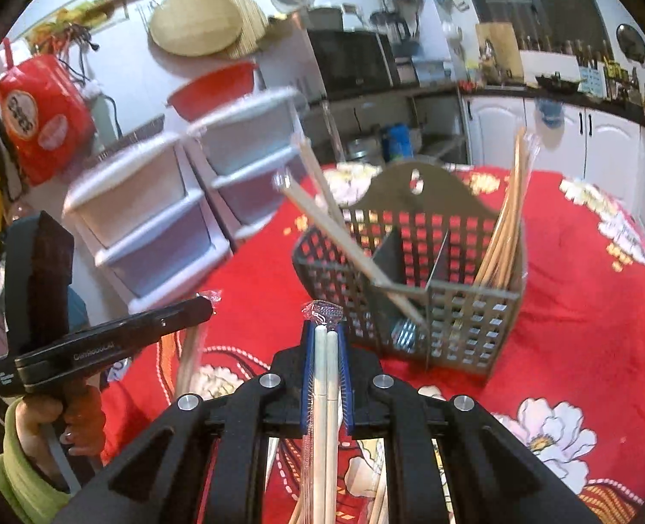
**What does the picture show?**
A gripper holds a pair of wrapped chopsticks over a red floral tablecloth, with a dark utensil caddy and a kitchen behind it.

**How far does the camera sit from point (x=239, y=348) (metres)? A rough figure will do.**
approximately 0.30 meters

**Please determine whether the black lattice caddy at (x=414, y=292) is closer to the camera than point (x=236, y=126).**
yes

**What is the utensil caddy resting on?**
The red tablecloth

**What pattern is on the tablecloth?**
It has a floral pattern with pale blossoms and yellow accents on red.

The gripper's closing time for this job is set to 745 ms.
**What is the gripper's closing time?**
The gripper's closing time is 745 ms.

